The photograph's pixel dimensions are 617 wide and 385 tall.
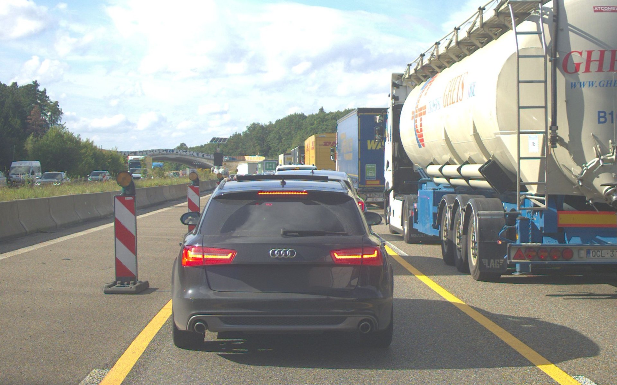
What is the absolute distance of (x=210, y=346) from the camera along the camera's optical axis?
8923mm

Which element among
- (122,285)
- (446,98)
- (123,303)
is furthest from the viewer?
(446,98)

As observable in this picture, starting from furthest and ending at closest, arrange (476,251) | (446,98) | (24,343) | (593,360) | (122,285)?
(446,98), (476,251), (122,285), (24,343), (593,360)

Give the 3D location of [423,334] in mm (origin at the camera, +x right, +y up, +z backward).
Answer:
(1106, -1369, -10382)

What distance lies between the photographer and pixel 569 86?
506 inches

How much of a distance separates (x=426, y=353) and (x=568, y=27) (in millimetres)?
5398

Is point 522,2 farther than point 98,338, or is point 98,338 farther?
point 522,2

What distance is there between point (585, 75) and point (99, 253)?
1042cm

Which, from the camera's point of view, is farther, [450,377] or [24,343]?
[24,343]

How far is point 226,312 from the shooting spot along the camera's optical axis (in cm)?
842

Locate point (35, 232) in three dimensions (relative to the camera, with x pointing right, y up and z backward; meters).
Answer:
(-6.43, -1.03, -26.13)

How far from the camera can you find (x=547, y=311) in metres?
12.4

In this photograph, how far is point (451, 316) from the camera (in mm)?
11665

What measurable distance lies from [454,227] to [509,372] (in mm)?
9951

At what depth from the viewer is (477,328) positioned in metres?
10.9

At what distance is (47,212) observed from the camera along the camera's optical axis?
27954 mm

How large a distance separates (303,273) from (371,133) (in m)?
33.9

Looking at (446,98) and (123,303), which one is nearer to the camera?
(123,303)

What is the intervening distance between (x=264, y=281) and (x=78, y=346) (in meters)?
2.14

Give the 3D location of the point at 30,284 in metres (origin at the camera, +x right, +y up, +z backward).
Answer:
(-3.67, -1.27, -14.67)

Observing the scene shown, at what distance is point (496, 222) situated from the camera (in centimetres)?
1482

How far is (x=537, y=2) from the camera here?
13.1 metres

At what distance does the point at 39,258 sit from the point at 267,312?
11.4m
